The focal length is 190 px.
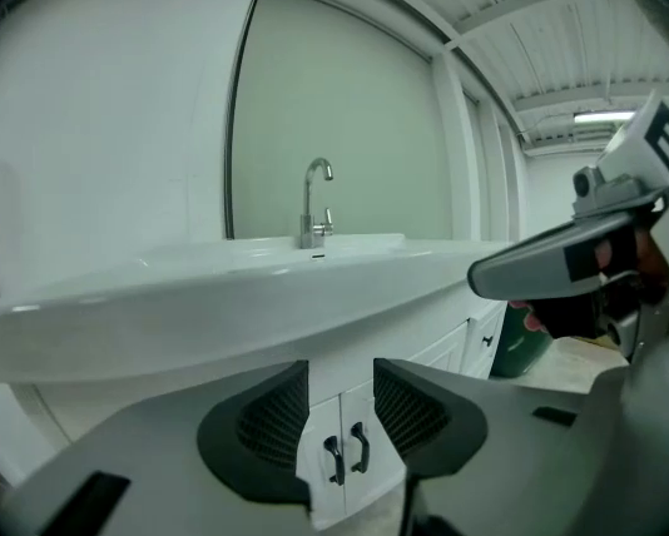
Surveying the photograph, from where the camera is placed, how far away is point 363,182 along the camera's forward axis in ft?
3.033

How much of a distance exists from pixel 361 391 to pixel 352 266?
157 mm

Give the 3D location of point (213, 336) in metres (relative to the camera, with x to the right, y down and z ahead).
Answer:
(-0.063, 0.035, 0.087)

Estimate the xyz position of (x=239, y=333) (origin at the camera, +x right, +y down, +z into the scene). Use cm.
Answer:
(-5.2, 3.6, 9.4)

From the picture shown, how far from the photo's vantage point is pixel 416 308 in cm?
21.7

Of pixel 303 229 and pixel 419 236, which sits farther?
pixel 419 236

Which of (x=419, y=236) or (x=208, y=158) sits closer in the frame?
(x=208, y=158)

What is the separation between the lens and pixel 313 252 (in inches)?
22.25

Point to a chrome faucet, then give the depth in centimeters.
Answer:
[307, 232], 58.4 centimeters

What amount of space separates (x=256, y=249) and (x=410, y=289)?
0.489 m

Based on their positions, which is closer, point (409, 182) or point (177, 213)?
point (177, 213)

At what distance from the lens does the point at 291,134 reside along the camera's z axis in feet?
2.369

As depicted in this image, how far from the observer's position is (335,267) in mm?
122

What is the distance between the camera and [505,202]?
1682mm

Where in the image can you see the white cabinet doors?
(316,436)

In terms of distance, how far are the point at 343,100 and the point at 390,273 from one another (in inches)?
43.89

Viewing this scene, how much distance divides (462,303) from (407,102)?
1.480 meters

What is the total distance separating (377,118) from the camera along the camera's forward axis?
928 mm

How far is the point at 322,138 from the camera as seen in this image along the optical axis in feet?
2.594
